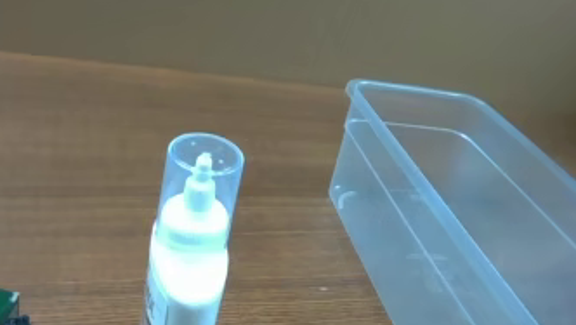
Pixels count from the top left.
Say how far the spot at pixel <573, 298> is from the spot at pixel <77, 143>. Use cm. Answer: Approx. 38.5 cm
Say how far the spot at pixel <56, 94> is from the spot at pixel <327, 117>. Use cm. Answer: Approx. 26.9 cm
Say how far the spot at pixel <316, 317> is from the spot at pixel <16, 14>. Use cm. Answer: Approx. 41.2 cm
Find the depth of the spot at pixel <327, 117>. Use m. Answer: Approx. 0.610 m
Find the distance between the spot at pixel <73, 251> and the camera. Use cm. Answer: Approx. 35.4 cm
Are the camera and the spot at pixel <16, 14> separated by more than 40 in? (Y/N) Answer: N
